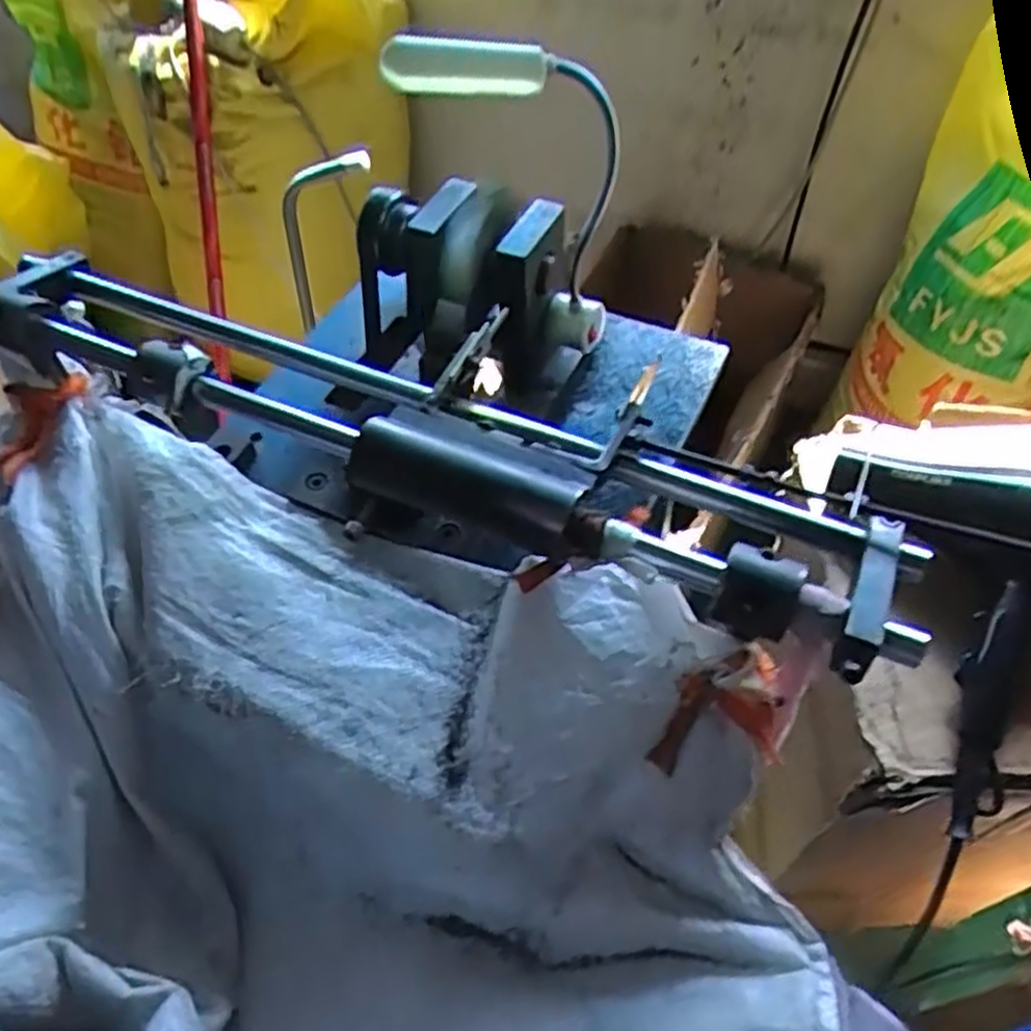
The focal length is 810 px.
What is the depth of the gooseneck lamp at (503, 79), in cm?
49.4
